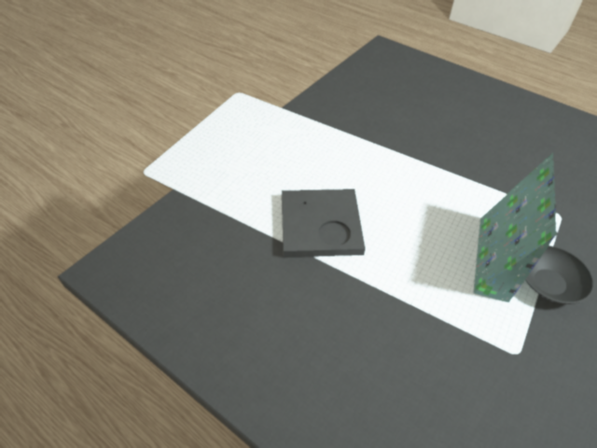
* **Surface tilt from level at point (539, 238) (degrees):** 72 deg
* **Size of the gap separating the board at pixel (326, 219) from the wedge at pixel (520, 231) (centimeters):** 15.9 cm
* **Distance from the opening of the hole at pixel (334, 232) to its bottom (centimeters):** 0.6 cm
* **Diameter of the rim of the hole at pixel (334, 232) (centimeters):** 4.8 cm
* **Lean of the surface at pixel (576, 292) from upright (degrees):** 54 deg
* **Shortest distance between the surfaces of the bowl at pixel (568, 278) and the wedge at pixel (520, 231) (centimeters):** 0.6 cm
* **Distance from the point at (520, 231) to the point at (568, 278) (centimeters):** 13.1 cm
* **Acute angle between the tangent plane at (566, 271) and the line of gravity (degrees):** 58 deg
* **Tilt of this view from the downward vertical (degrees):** 40 deg
